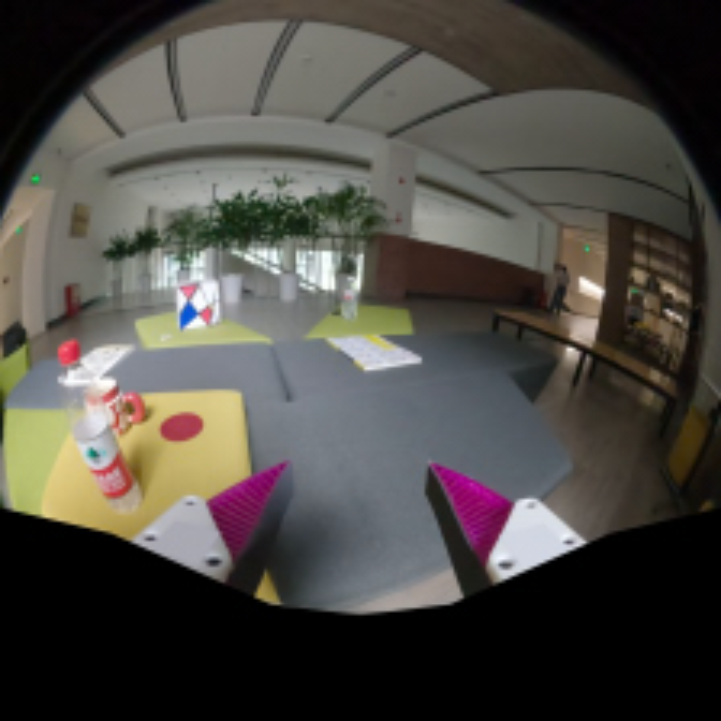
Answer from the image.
I'm wondering how far the yellow mat at column 162, row 477 is from the grey table at column 371, row 436.
(1) 599 mm
(2) 402 mm
2
From this vantage point, how far off is the grey table at column 371, row 436?
(1) 801 mm
(2) 556 mm
(3) 386 mm
2
Is distance camera to the flat red disc at column 181, row 426 smaller than 300 mm?
(1) No
(2) Yes
1
